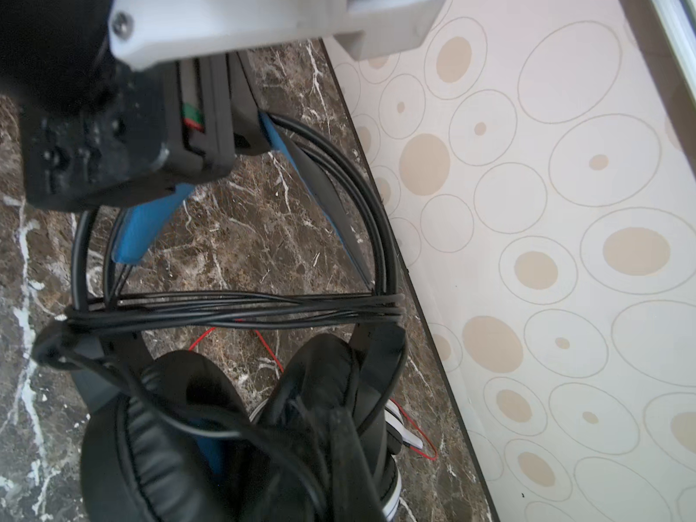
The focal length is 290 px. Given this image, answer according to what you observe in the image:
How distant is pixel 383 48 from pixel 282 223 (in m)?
0.393

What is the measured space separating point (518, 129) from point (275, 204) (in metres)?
0.376

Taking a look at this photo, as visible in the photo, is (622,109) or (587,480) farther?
(587,480)

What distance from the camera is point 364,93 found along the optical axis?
0.608 m

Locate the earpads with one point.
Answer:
(178, 429)

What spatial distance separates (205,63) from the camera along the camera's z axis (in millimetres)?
85

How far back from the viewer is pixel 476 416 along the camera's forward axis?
624 millimetres

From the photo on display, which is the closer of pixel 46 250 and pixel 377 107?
pixel 46 250

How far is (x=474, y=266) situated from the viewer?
54.6cm

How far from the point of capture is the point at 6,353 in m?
0.251

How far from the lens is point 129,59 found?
0.068 metres

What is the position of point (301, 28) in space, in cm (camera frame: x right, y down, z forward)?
(-1.1, -5.2, 6.8)

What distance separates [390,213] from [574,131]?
319 millimetres

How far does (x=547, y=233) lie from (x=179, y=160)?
507mm

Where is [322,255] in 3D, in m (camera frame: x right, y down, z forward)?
(-0.046, -0.008, 0.493)

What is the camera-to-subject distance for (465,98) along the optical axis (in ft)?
1.583

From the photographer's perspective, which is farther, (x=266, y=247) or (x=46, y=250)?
(x=266, y=247)

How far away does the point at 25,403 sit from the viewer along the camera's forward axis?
25.3 cm
